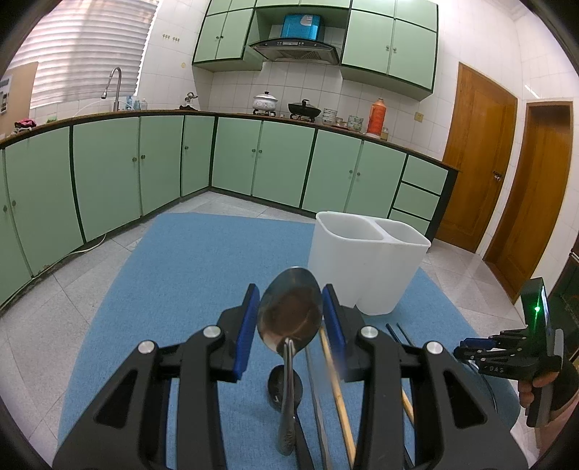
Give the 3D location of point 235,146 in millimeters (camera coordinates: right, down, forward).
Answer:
(-517, -842, 1877)

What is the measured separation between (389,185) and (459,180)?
1.095 m

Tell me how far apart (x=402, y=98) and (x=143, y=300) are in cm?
247.2

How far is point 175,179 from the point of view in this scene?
62.80 inches

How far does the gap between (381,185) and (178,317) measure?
1.735m

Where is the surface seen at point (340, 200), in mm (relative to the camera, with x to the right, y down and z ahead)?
(410, -309, 1810)

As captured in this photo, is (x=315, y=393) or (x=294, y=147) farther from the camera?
(x=294, y=147)

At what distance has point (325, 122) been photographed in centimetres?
166.6

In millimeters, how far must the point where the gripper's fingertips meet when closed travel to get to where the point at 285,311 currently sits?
31

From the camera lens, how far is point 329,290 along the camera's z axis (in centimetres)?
11.0

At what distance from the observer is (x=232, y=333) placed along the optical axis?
0.075 meters

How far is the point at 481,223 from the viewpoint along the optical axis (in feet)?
6.383

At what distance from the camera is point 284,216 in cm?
188.8

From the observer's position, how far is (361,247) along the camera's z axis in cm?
22.4

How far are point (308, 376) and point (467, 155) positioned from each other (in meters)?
2.623

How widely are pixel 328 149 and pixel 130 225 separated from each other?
161.2 centimetres

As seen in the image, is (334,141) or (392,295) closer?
(392,295)

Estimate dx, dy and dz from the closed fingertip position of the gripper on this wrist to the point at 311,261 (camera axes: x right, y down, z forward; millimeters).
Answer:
(24, -7, 133)

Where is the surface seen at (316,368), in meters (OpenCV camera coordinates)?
(0.027, 0.141, 0.210)

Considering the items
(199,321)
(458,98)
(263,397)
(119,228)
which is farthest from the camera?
(458,98)

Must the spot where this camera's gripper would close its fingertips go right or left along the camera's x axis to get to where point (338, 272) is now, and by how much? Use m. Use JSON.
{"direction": "right", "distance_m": 0.052}

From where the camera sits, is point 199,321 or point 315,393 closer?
point 315,393

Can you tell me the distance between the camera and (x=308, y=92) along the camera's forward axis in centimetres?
196.9

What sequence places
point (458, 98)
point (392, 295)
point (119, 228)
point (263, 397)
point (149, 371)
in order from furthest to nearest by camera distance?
point (458, 98)
point (119, 228)
point (392, 295)
point (263, 397)
point (149, 371)

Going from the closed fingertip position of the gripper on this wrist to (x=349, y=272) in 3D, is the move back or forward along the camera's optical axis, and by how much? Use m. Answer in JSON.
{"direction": "forward", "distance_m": 0.109}

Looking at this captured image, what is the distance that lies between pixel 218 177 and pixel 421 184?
185.3 cm

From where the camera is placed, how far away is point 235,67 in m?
1.877
